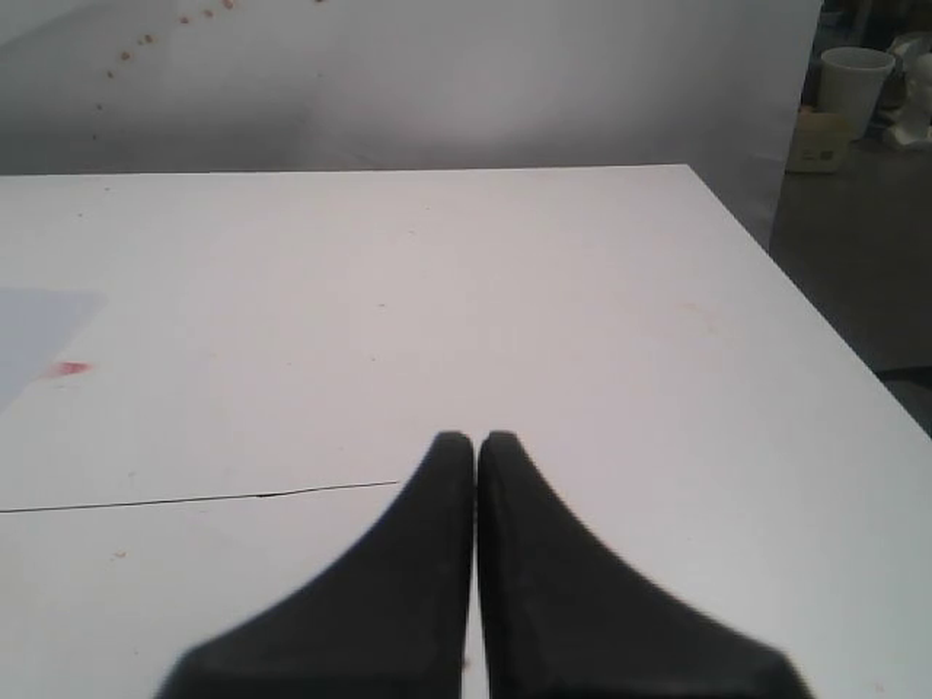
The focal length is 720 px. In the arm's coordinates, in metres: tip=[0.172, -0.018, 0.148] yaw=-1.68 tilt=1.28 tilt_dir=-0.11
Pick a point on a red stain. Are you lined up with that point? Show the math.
Red stain: pixel (60, 370)
Spot straight below the gripper: below the image
Error right in the image ≈ -0.228 m
Error up in the image ≈ 0.241 m
Image right, in the arm's axes = (cos(yaw), sin(yaw)) = (cos(-1.68), sin(-1.68)) = (-0.109, -0.994)
Image up, in the arm's axes = (-sin(yaw), cos(yaw)) = (0.994, -0.109)
Move = error right × image right + error up × image up = -0.228 × (-0.109, -0.994) + 0.241 × (0.994, -0.109) = (0.264, 0.200) m
Goal = tip + move = (0.172, -0.018) + (0.264, 0.200) = (0.436, 0.182) m
Distance to move = √(0.264² + 0.200²) = 0.331 m
Lined up (within 0.02 m)? 0.331 ≥ 0.02, so no
